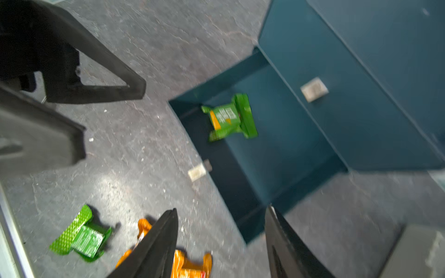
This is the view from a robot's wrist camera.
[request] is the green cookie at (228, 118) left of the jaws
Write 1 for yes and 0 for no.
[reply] 0
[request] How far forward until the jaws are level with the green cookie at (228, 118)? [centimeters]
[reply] 16.2 centimeters.
